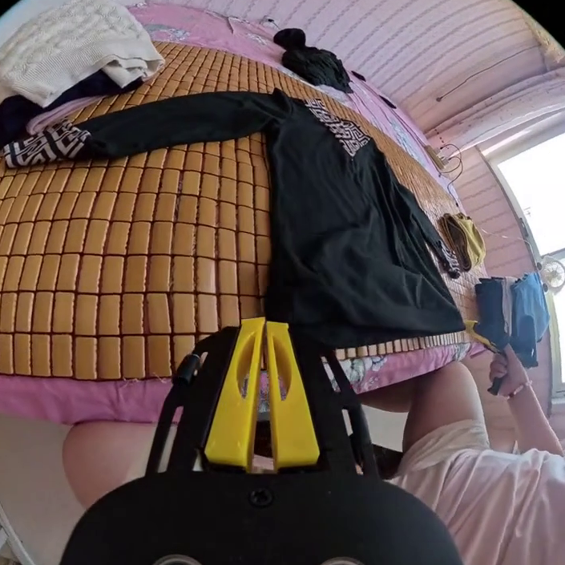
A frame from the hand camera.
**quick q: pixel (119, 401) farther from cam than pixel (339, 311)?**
Nope

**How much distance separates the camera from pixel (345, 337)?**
The depth is 10.9 in.

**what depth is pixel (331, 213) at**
Roughly 14.0 in.

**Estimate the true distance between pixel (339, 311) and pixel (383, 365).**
5.9 in or so.

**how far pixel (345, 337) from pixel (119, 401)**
10.4 in or so.

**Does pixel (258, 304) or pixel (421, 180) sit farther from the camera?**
It would be pixel (421, 180).

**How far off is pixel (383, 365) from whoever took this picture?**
I'd say 13.0 in.

